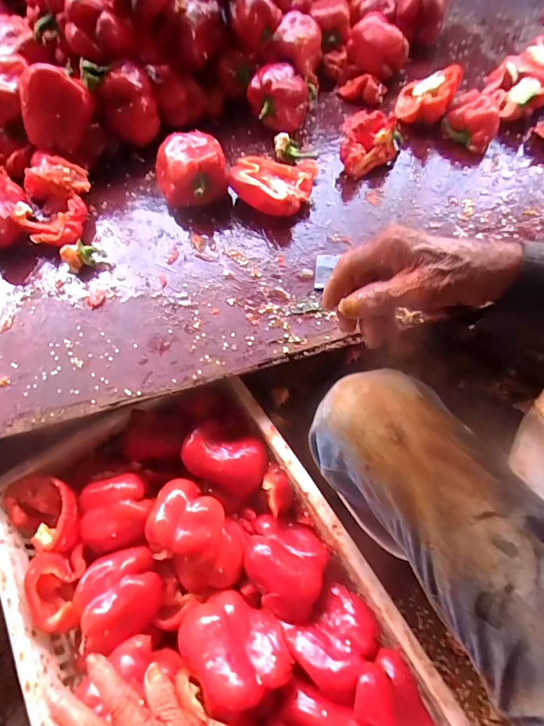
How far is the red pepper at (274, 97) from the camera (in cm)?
69.4
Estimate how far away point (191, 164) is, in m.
0.577
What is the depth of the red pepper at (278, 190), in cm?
61.8
